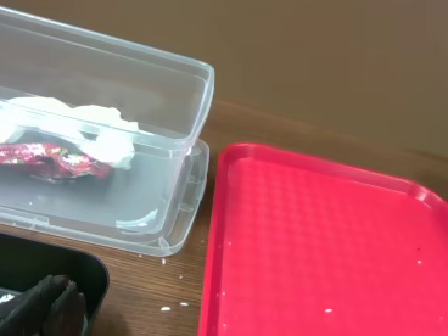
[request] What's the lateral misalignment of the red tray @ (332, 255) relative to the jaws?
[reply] Right 5.8 cm
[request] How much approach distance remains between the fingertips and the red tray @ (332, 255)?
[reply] 22.6 cm
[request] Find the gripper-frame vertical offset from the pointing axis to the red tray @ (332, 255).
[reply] Down 17.7 cm
